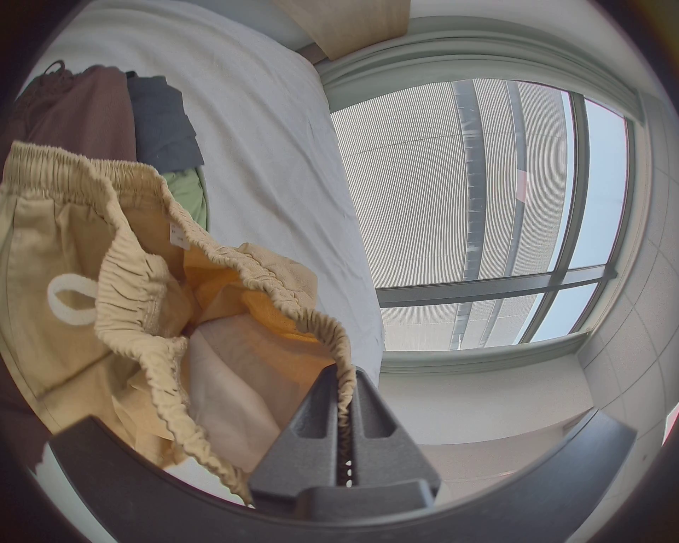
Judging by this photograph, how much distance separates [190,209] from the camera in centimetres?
16.4

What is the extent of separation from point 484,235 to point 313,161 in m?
1.210

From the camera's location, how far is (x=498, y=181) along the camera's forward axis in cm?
82.2

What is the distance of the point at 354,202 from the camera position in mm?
1134

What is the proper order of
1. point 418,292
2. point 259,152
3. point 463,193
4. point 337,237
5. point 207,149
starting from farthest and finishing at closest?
point 418,292 → point 463,193 → point 337,237 → point 259,152 → point 207,149

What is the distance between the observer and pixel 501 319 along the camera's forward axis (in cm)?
130.6

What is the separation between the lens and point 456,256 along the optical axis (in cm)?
120.1

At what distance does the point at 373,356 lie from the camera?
44.52 inches

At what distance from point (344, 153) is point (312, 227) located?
724 millimetres

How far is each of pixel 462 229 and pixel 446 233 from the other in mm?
111

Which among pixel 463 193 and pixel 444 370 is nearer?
pixel 463 193

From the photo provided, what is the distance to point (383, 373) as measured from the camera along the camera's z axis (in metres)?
1.878

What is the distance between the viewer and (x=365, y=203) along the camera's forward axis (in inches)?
44.27

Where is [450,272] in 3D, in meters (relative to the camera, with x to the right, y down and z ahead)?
(0.862, 0.003, 1.292)

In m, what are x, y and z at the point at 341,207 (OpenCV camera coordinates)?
(0.009, -0.272, 0.755)

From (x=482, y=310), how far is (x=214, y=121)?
74.37 inches

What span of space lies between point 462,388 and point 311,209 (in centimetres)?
229.7

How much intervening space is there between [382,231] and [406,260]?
0.976 ft

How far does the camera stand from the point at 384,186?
3.388 feet

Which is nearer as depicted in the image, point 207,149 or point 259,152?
point 207,149

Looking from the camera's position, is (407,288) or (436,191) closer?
(436,191)

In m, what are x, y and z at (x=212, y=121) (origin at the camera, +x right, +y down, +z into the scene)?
(-0.198, -0.236, 0.200)

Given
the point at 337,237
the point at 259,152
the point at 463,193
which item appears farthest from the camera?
the point at 463,193
